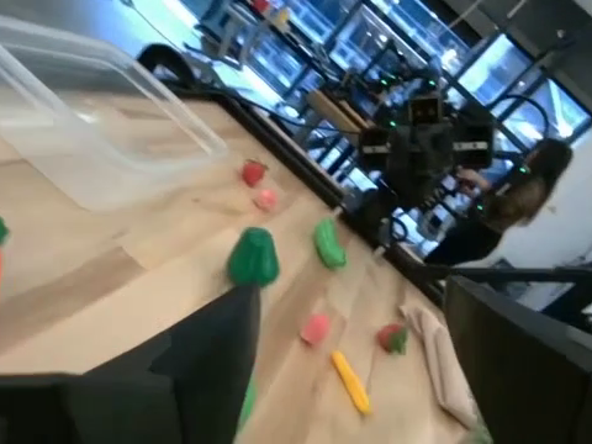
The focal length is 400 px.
estimated depth of the spot at pixel (390, 238): 0.751 m
viewer distance to the table @ (193, 228): 0.404 m
range to the spot at pixel (505, 422): 0.076 m
viewer distance to the spot at pixel (141, 323): 0.277 m
the spot at pixel (211, 284) depth value: 0.358 m
more distant: the spot at pixel (459, 114) or the spot at pixel (114, 349): the spot at pixel (459, 114)
